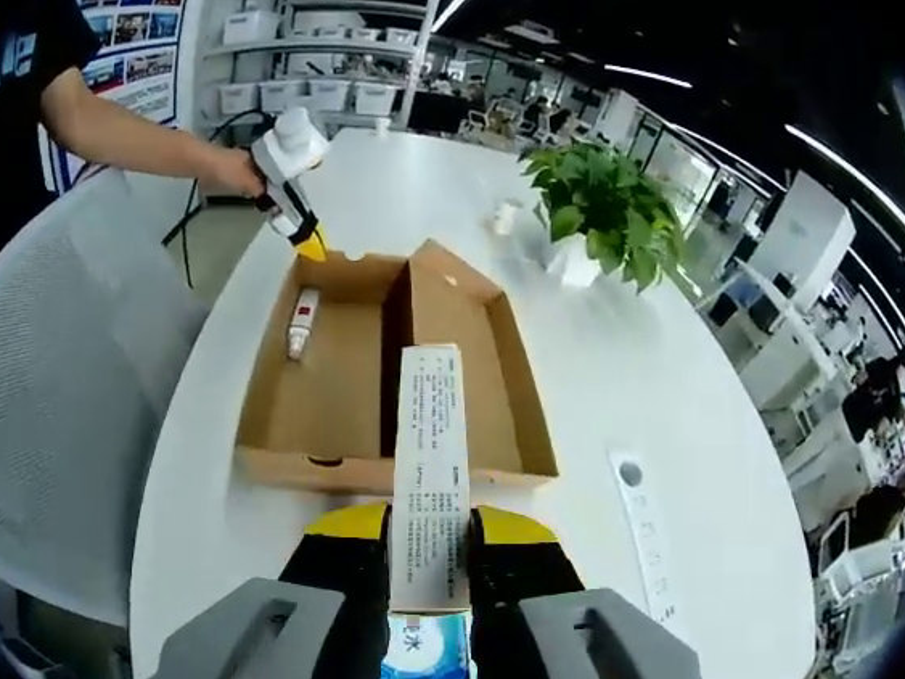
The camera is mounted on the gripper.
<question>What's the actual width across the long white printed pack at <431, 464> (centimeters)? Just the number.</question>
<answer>3</answer>
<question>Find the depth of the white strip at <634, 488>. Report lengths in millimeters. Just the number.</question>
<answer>375</answer>
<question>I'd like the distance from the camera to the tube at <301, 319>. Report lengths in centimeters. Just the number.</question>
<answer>41</answer>
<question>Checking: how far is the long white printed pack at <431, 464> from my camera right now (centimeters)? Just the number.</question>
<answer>12</answer>
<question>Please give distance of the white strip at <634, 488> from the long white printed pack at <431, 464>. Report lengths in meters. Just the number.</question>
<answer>0.41</answer>
